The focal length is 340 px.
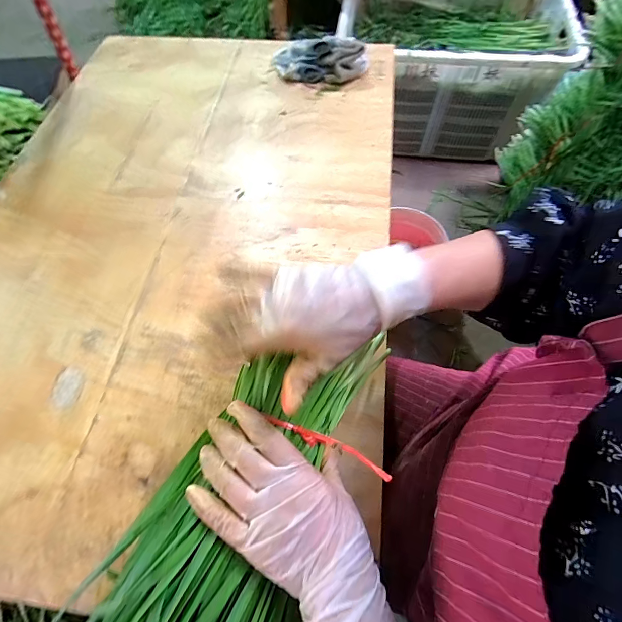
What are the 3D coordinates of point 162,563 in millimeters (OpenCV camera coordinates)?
(-105, 179, 241)

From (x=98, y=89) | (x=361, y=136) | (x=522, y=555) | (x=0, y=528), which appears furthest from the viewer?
(x=98, y=89)

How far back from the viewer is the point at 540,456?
0.186 metres

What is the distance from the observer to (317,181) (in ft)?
1.697

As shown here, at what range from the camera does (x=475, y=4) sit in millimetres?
1268

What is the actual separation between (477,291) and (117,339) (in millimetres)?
393

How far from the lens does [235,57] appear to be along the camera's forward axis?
66.5 centimetres

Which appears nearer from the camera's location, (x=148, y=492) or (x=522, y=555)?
(x=522, y=555)

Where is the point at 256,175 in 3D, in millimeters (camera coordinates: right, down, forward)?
(-82, -206, 520)

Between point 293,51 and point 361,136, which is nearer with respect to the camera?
point 361,136

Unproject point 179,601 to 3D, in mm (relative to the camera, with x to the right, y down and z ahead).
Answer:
(-87, 193, 227)

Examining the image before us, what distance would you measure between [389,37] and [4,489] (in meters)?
1.640

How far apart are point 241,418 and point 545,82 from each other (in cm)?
132.9

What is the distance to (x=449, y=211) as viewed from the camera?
1222 mm

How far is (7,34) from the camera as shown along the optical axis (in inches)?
63.86

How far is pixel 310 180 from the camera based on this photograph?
51.8cm

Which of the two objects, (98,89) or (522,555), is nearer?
(522,555)

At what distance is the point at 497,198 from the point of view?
1171 millimetres

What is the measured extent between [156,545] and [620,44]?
3.813 ft

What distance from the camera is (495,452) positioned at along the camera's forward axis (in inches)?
8.41

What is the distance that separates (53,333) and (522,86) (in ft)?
4.392

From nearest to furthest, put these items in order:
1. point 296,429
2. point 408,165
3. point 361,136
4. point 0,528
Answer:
point 296,429
point 0,528
point 361,136
point 408,165

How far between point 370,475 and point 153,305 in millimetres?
319
